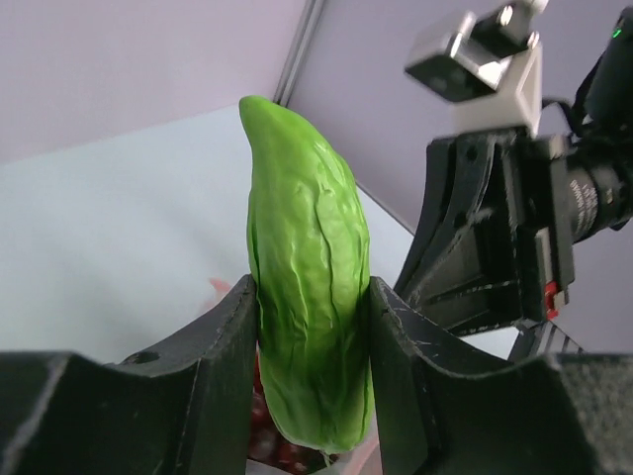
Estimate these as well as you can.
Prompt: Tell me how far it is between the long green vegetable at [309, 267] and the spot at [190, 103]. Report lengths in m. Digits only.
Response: 0.676

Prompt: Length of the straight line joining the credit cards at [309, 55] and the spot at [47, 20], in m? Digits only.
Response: No credit cards in this image.

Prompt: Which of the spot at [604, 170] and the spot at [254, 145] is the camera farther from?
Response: spot at [604, 170]

